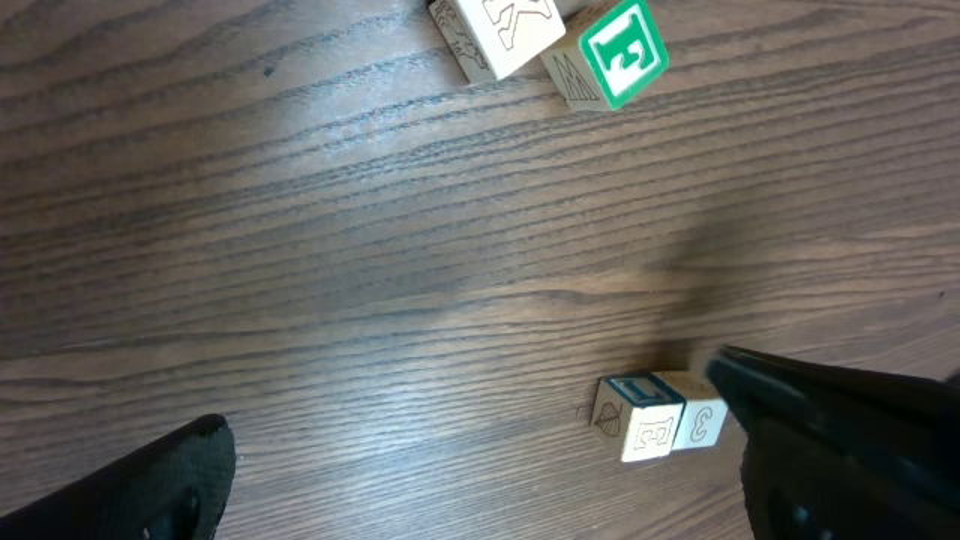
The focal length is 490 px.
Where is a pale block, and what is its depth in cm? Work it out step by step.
Position in the image: (705, 411)
Endpoints: (686, 373), (704, 446)
Span in pixels = sqrt((704 - 686)^2 + (446 - 373)^2) = 75 px
Physical span ≈ 3.8 cm
Depth = focal length * physical span / span in pixels = 490 * 3.8 / 75 = 24.8 cm
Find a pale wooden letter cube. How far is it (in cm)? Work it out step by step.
Position in the image: (638, 407)
Endpoints: (591, 419), (680, 419)
Span in pixels = 680 - 591 = 89 px
Physical span ≈ 4.5 cm
Depth = focal length * physical span / span in pixels = 490 * 4.5 / 89 = 24.8 cm
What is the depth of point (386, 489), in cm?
22.7
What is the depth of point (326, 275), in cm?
18.7
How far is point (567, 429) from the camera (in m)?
0.256
